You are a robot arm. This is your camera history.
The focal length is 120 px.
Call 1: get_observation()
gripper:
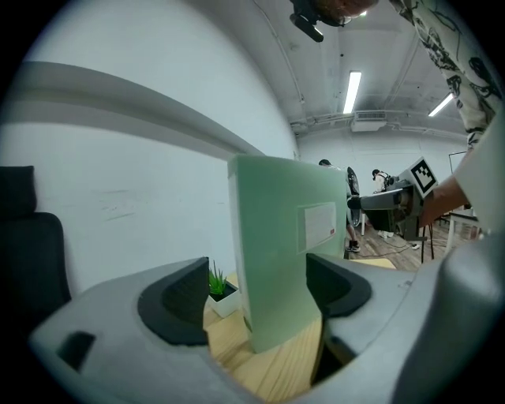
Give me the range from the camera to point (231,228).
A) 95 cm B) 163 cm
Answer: A) 95 cm
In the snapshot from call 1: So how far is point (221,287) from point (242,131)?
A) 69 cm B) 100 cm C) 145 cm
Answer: B) 100 cm
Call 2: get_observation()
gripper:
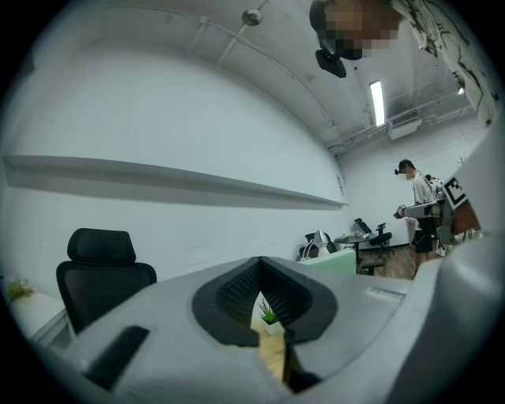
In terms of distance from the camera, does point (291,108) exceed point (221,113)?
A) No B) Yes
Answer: B) Yes
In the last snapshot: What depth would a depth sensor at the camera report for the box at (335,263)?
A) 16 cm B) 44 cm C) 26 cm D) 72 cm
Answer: C) 26 cm
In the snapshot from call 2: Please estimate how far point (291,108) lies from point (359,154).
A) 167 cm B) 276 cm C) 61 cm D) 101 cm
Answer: B) 276 cm
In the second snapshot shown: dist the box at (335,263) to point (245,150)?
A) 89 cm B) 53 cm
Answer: A) 89 cm
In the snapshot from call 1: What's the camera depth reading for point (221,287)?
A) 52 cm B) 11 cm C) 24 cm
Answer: C) 24 cm
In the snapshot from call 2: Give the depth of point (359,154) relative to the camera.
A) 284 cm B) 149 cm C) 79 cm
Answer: A) 284 cm
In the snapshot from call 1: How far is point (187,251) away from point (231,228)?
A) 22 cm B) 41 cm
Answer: B) 41 cm
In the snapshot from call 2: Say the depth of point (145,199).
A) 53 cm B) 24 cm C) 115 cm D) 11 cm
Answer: A) 53 cm
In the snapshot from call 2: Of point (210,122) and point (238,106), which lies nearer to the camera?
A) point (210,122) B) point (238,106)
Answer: A) point (210,122)
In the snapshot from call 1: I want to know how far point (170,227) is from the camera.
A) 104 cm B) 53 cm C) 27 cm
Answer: B) 53 cm
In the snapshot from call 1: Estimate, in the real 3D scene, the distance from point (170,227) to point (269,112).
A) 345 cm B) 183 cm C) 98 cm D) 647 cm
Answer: B) 183 cm
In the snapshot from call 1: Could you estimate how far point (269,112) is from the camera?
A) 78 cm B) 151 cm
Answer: B) 151 cm
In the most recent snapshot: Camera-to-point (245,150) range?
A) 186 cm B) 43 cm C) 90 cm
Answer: C) 90 cm
